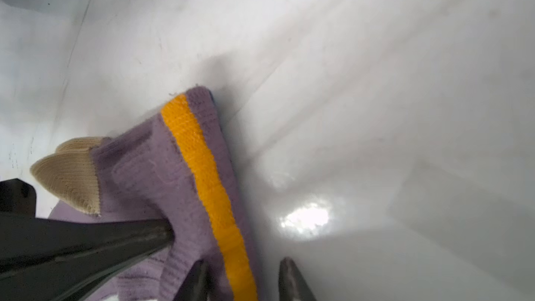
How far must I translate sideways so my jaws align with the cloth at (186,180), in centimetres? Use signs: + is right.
-1.8
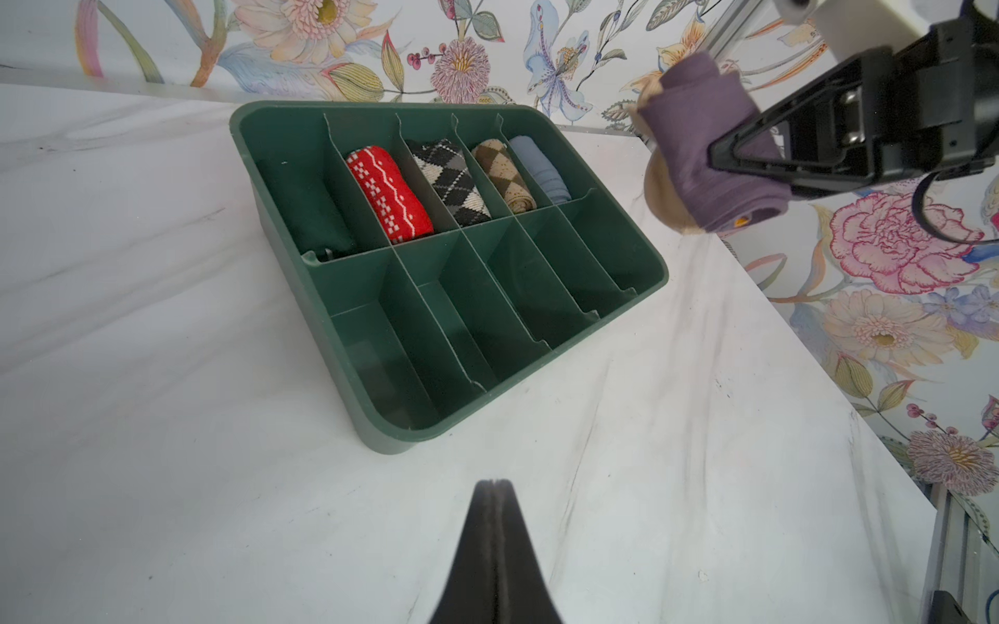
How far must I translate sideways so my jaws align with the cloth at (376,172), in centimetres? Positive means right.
-9.1
